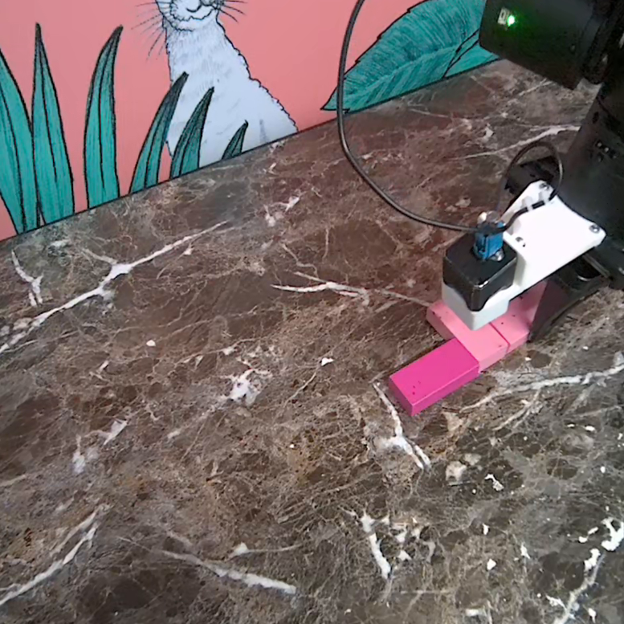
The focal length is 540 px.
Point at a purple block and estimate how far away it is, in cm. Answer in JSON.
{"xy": [442, 371], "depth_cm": 38.2}
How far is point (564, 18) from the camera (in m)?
0.262
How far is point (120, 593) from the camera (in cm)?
31.6
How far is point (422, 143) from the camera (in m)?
0.549
